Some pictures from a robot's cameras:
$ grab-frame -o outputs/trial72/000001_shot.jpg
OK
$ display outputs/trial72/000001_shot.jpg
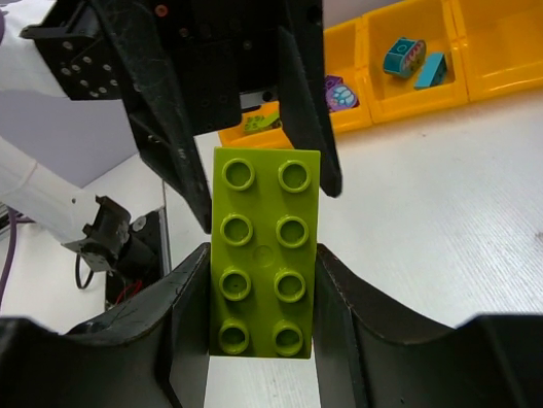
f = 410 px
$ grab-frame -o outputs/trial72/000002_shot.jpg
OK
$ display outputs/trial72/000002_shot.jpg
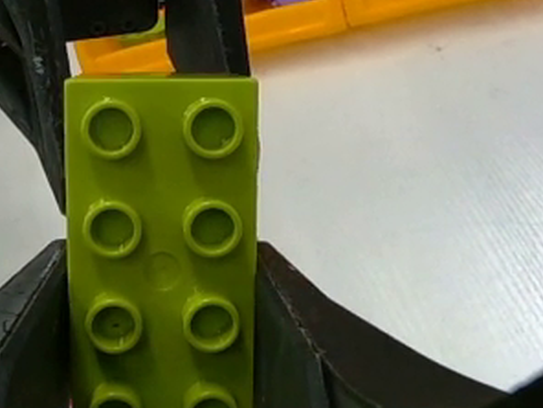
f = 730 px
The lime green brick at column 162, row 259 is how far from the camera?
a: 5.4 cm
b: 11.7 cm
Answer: b
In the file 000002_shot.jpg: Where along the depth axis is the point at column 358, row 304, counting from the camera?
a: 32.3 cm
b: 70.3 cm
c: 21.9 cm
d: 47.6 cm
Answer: d
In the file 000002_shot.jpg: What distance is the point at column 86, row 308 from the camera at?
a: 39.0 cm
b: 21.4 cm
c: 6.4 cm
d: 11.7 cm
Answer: d
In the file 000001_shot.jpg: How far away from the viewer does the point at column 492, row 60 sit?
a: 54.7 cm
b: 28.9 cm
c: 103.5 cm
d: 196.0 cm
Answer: a
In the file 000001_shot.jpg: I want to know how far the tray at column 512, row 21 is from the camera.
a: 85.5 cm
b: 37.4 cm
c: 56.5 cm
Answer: c
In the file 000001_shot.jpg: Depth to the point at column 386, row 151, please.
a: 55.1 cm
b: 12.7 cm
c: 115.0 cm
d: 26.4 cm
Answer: a
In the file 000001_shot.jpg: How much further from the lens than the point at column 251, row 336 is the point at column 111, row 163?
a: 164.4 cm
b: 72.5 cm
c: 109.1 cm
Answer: b
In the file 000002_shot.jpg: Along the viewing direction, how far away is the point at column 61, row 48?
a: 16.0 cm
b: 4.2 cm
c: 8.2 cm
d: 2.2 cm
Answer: a
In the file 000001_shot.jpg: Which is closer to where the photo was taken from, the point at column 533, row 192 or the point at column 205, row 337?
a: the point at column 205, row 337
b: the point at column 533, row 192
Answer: a
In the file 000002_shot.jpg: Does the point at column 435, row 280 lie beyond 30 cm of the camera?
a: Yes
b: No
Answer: a
